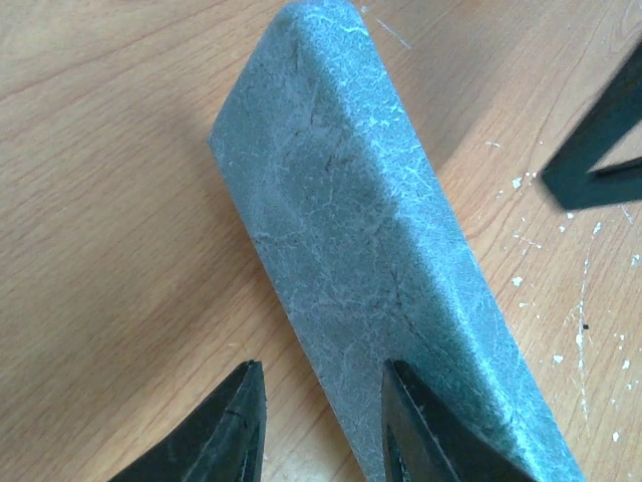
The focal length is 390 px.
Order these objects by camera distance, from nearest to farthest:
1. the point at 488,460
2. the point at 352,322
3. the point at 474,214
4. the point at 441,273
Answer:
1. the point at 488,460
2. the point at 441,273
3. the point at 352,322
4. the point at 474,214

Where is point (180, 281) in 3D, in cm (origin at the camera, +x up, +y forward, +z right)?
(-1.4, 14.0, -4.9)

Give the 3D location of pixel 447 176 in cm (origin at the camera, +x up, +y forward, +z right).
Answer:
(3.4, 20.0, 6.6)

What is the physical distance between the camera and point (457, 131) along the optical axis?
0.209m

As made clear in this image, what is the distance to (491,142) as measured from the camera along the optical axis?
218mm

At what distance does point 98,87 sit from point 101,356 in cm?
9.5

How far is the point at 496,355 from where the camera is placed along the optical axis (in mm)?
88

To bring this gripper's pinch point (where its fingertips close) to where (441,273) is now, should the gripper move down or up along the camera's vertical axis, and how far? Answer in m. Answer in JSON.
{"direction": "up", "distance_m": 0.028}

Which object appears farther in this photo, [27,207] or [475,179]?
[475,179]

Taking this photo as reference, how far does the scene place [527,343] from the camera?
19.8cm

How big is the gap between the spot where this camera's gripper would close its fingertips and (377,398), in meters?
0.027

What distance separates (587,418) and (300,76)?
0.744 feet

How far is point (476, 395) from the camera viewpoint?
0.285 feet

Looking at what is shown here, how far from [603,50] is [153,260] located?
0.339 meters

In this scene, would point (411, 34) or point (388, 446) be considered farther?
point (411, 34)

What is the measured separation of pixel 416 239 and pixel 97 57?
0.136m

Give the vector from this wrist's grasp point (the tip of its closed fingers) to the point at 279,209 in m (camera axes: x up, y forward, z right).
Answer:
(0.045, 0.027, -0.013)

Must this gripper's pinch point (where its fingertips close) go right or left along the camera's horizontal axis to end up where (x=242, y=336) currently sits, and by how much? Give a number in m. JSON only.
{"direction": "left", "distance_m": 0.029}

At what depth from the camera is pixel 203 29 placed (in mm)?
163

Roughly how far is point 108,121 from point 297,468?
0.471 feet

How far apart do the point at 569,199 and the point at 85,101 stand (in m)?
0.183

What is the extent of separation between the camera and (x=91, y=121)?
139 mm

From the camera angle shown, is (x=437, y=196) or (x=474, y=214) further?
(x=474, y=214)

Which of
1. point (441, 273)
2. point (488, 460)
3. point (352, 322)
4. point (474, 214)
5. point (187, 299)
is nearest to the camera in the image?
point (488, 460)

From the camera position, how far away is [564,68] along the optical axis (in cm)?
26.1

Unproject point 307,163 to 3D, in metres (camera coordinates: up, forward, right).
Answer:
(0.021, 0.103, -0.003)

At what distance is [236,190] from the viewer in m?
0.140
